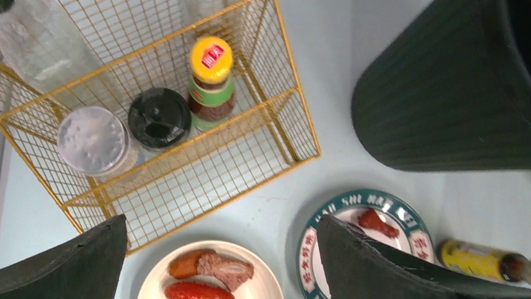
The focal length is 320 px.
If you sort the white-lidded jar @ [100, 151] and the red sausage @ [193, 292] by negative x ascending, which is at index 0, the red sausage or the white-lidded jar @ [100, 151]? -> the red sausage
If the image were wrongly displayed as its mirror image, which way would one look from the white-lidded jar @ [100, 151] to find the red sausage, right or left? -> left
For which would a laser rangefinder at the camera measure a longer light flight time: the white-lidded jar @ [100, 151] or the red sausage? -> the red sausage
